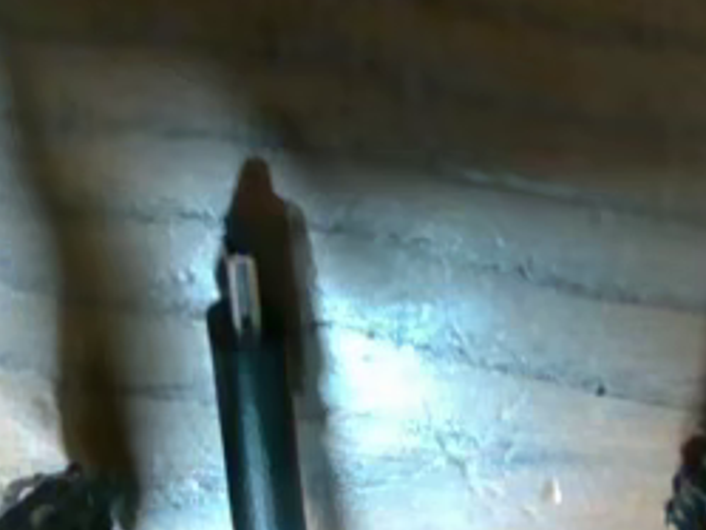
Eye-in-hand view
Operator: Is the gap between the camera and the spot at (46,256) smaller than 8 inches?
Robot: Yes.
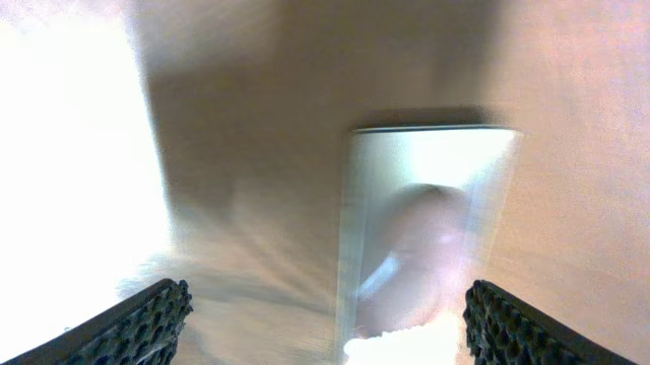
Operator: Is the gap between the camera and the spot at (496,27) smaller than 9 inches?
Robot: Yes.
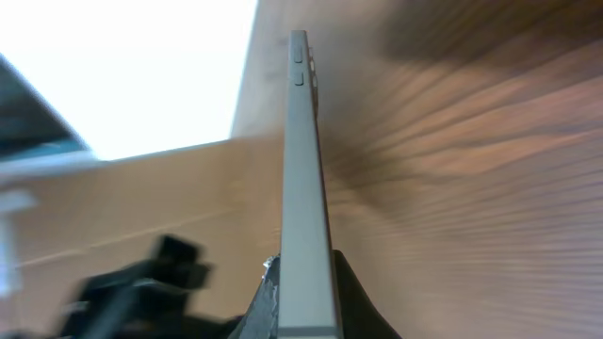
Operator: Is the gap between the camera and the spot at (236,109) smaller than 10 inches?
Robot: No.
